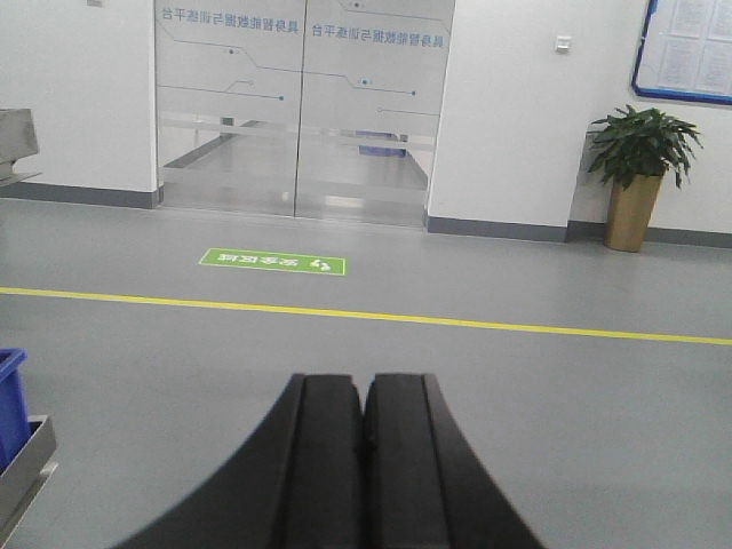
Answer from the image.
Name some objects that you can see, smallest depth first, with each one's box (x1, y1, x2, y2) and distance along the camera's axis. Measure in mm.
1. potted green plant: [589, 105, 702, 252], 3535 mm
2. blue framed notice board: [632, 0, 732, 105], 3736 mm

